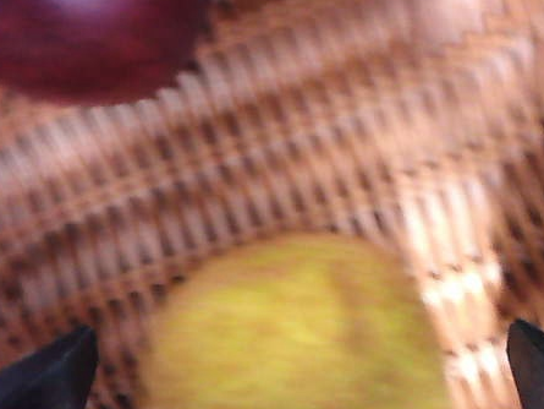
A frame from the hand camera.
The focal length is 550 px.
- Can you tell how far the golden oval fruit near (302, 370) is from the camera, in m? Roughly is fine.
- roughly 0.09m
